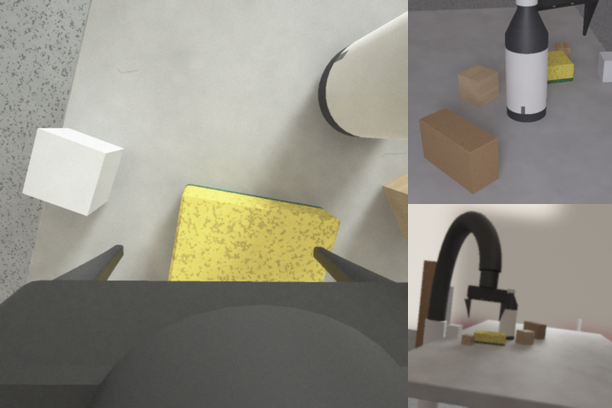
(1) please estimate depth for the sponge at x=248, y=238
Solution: Roughly 0.208 metres.
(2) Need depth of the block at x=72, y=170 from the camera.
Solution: 0.190 metres.
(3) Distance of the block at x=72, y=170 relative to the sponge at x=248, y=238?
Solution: About 0.119 metres.
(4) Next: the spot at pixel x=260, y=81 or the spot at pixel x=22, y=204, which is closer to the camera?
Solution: The spot at pixel x=260, y=81 is nearer.
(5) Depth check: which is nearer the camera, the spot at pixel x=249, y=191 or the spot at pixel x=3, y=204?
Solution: Going with the spot at pixel x=249, y=191.
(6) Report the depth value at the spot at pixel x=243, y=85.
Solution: 0.217 metres or so.
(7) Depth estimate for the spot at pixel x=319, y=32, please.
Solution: Estimated at 0.209 metres.
